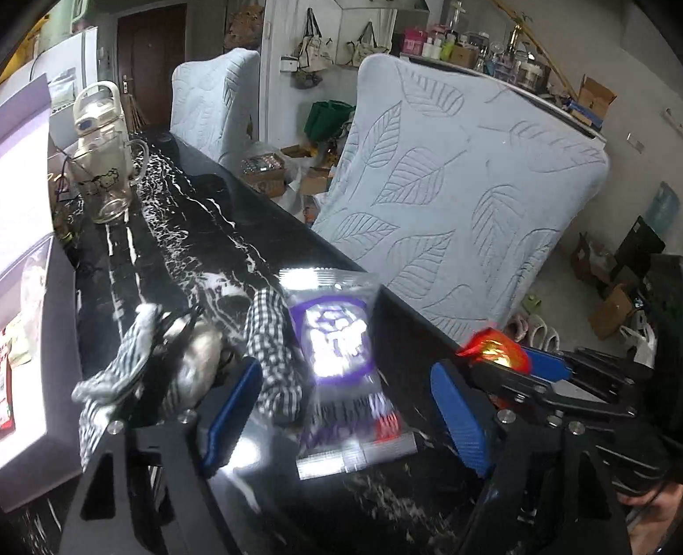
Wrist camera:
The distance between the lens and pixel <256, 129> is 174.1 cm.
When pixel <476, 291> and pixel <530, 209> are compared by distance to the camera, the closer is pixel <530, 209>.
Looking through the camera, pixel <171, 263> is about 22.5 cm away.
